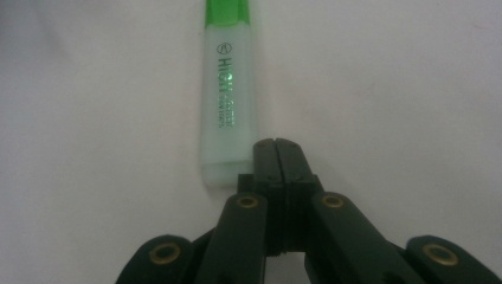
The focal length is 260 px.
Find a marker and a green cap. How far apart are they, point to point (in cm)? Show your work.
Marker: at (229, 116), depth: about 12.4 cm
Green cap: at (227, 12), depth: about 14.4 cm
Gap across the image: about 6.0 cm
Depth gap = 14.4 - 12.4 = 2.0 cm
Distance = sqrt(gap across the image^2 + depth gap^2) = sqrt(6.0^2 + 2.0^2) = 6.3 cm
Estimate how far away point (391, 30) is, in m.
0.144
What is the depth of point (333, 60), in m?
0.139
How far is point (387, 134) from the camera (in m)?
0.122
